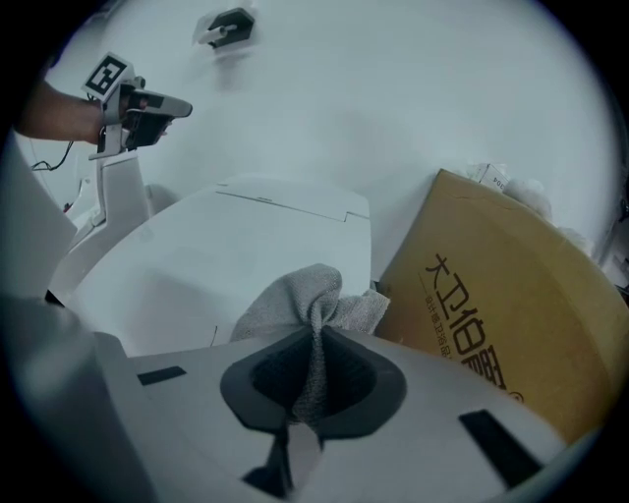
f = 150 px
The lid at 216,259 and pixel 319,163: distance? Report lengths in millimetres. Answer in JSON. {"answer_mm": 479}
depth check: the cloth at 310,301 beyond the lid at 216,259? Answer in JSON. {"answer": false}
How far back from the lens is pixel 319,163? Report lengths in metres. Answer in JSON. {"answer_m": 0.484}
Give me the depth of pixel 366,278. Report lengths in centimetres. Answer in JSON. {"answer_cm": 17.8}
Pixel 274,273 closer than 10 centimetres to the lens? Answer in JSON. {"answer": false}
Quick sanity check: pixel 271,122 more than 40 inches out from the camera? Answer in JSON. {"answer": false}
